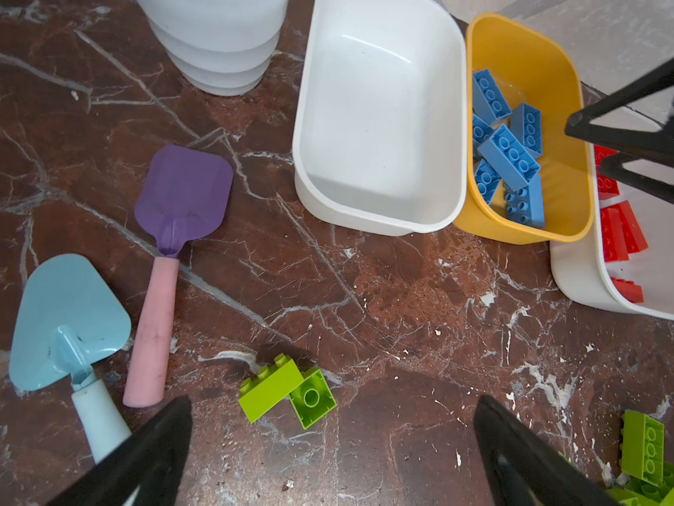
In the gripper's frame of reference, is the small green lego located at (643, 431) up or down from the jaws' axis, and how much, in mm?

It's 227 millimetres down in the gripper's frame.

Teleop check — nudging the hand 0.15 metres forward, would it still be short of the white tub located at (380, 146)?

yes

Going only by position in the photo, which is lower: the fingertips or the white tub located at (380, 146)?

The fingertips are lower in the photo.

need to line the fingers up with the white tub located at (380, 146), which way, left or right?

Right.

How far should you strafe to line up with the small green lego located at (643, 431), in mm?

My estimate is 357 millimetres to the right.

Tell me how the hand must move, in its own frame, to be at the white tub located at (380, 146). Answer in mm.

You'd move 59 millimetres to the right, 43 millimetres up and 277 millimetres forward.

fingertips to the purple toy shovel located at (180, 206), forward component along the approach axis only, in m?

0.163 metres more.

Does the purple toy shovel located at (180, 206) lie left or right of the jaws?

Confirmed: left.

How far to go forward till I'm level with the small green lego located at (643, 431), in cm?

Approximately 13.7 centimetres.

